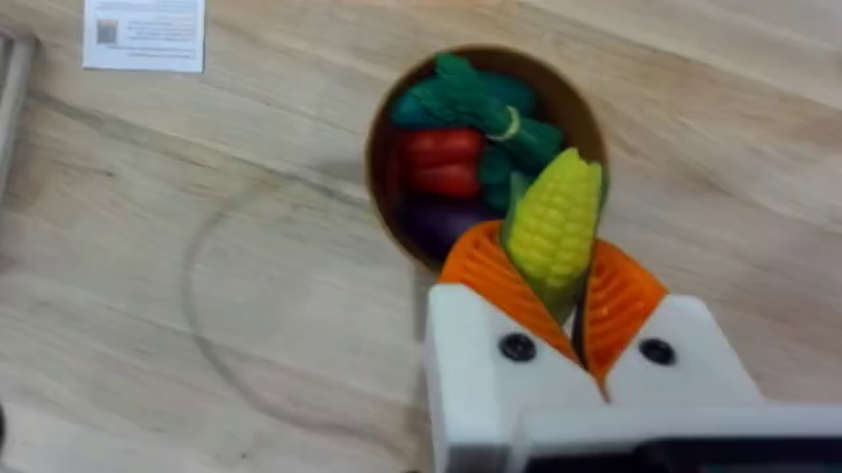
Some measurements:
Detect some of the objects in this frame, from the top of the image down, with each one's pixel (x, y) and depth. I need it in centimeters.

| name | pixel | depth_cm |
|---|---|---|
| white paper card | [119, 34] | 41.5 |
| brown bowl | [562, 105] | 31.6 |
| red toy bell pepper | [441, 162] | 33.9 |
| purple toy eggplant | [434, 226] | 34.3 |

